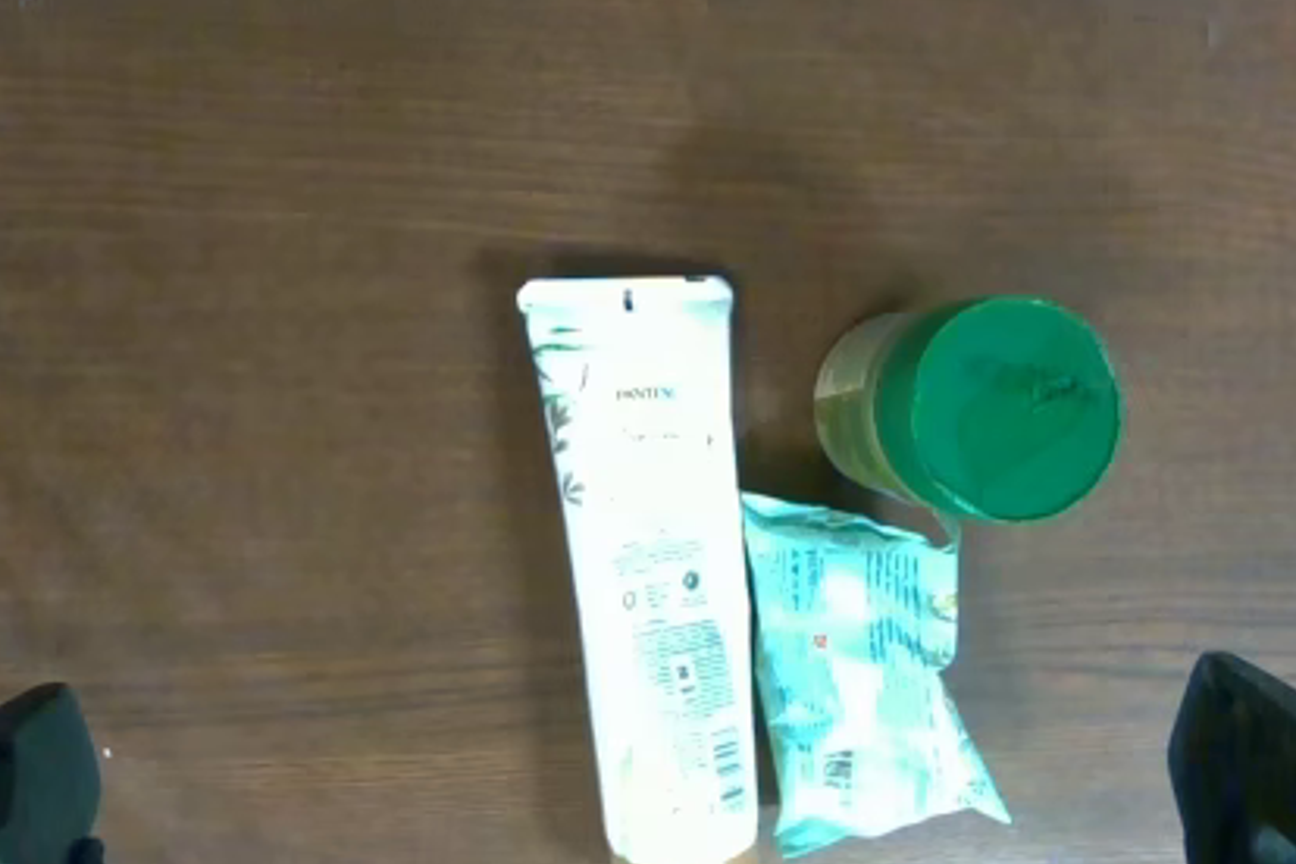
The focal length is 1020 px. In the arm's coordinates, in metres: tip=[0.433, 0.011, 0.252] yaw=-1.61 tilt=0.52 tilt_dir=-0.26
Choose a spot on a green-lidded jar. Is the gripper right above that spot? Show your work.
Green-lidded jar: pixel (965, 389)
Spot straight below the gripper: (511, 512)
Gap right in the picture ≈ 0.125 m
Gap up in the picture ≈ 0.041 m
Picture right, in the arm's axes = (cos(yaw), sin(yaw)) = (cos(-1.61), sin(-1.61)) = (-0.039, -0.999)
Picture up, in the arm's axes = (-sin(yaw), cos(yaw)) = (0.999, -0.039)
Move = gap right × picture right + gap up × picture up = 0.125 × (-0.039, -0.999) + 0.041 × (0.999, -0.039) = (0.036, -0.126) m
Target = tip + move = (0.433, 0.011) + (0.036, -0.126) = (0.469, -0.115) m
Distance to move = √(0.036² + (-0.126)²) = 0.131 m
Lined up (within 0.02 m)? 0.131 ≥ 0.02, so no
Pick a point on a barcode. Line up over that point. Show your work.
Barcode: pixel (727, 768)
Spot straight below the gripper: (511, 512)
Gap right in the picture ≈ 0.068 m
Gap up in the picture ≈ -0.077 m
Picture right, in the arm's axes = (cos(yaw), sin(yaw)) = (cos(-1.61), sin(-1.61)) = (-0.039, -0.999)
Picture up, in the arm's axes = (-sin(yaw), cos(yaw)) = (0.999, -0.039)
Move = gap right × picture right + gap up × picture up = 0.068 × (-0.039, -0.999) + (-0.077) × (0.999, -0.039) = (-0.080, -0.065) m
Target = tip + move = (0.433, 0.011) + (-0.080, -0.065) = (0.353, -0.054) m
Distance to move = √((-0.080)² + (-0.065)²) = 0.103 m
Lined up before the move (within 0.02 m)? 0.103 ≥ 0.02, so no
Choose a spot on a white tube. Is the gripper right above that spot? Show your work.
White tube: pixel (630, 333)
Spot straight below the gripper: (511, 512)
Gap right in the picture ≈ 0.039 m
Gap up in the picture ≈ 0.062 m
Picture right, in the arm's axes = (cos(yaw), sin(yaw)) = (cos(-1.61), sin(-1.61)) = (-0.039, -0.999)
Picture up, in the arm's axes = (-sin(yaw), cos(yaw)) = (0.999, -0.039)
Move = gap right × picture right + gap up × picture up = 0.039 × (-0.039, -0.999) + 0.062 × (0.999, -0.039) = (0.060, -0.041) m
Target = tip + move = (0.433, 0.011) + (0.060, -0.041) = (0.493, -0.030) m
Distance to move = √(0.060² + (-0.041)²) = 0.073 m
Lined up (within 0.02 m)? 0.073 ≥ 0.02, so no
